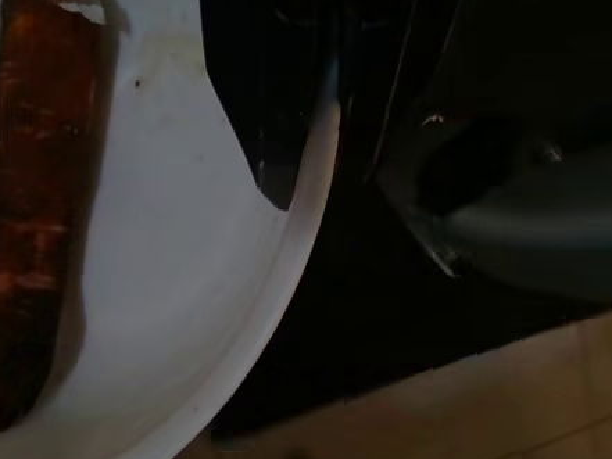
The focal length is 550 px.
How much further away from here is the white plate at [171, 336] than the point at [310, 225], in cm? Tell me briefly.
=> 3.7 cm.
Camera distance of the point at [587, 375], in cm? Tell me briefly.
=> I'd estimate 90.1 cm.
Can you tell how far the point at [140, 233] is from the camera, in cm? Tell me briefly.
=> Its depth is about 13.2 cm.
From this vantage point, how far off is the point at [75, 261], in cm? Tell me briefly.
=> Roughly 14.1 cm from the viewpoint.
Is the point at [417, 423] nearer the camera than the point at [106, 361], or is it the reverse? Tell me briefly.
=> The point at [106, 361], it seems.
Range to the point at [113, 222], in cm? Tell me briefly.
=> I'd estimate 13.7 cm.
